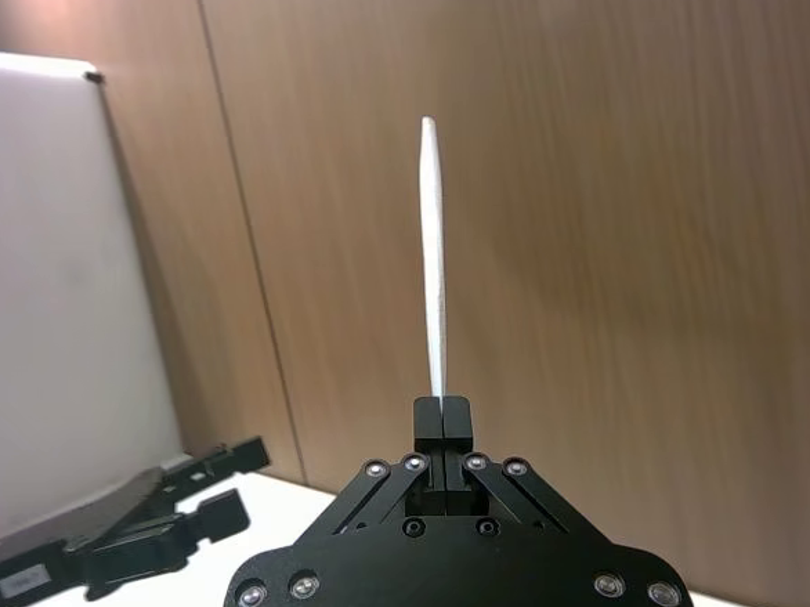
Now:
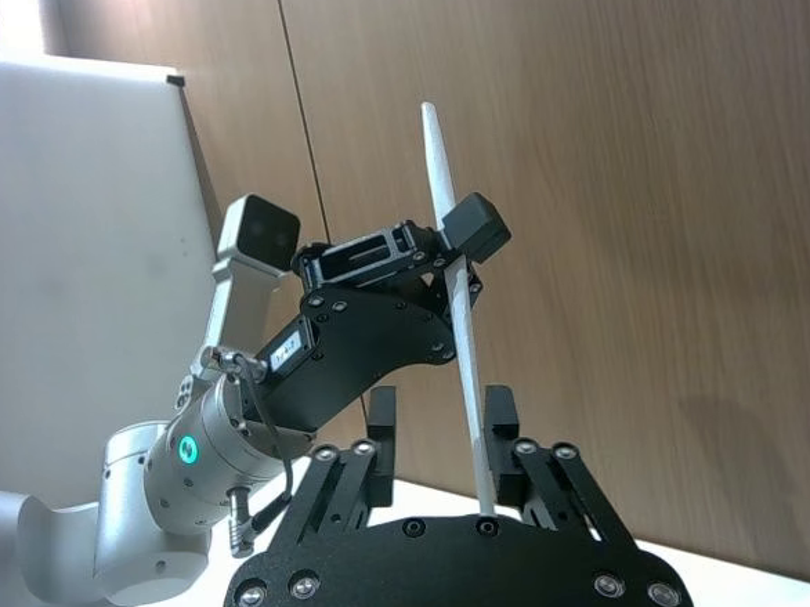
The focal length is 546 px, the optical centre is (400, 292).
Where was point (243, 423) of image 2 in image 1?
moved
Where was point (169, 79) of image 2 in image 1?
[87, 76]
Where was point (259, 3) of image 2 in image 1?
[178, 4]
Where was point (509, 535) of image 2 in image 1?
on the gripper
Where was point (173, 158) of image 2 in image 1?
[94, 160]
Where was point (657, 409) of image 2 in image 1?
[566, 430]
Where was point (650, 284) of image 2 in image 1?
[558, 311]
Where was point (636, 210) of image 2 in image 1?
[544, 240]
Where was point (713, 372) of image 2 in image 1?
[615, 397]
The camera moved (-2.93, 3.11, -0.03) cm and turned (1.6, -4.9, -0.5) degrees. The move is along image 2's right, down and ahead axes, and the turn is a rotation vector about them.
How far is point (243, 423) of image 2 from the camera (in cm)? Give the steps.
In image 1: it moved, so can't triangulate
Depth ~ 25.7 cm
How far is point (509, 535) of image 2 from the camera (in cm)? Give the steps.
In image 1: it moves with the camera, so can't triangulate
Depth ~ 11.3 cm
